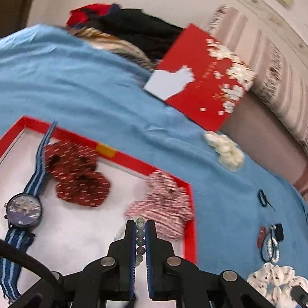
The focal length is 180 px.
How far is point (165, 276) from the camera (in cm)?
7.3
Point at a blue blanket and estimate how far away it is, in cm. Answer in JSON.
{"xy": [25, 77], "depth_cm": 26.9}
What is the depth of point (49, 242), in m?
0.155
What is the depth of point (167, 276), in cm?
7.3
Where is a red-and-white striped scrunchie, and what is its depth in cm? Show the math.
Position in the image: (163, 203)
Endpoints: (146, 194), (192, 218)
Apparent size = √((192 − 146)² + (218 − 194)²) = 52 px
Physical size ≈ 6.9 cm
Depth = focal length × physical size ÷ apparent size = 180 × 6.9 ÷ 52 = 23.9 cm
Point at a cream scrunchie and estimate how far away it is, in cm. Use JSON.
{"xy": [225, 150], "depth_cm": 38.9}
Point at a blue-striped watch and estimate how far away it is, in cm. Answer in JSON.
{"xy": [24, 210], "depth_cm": 14.7}
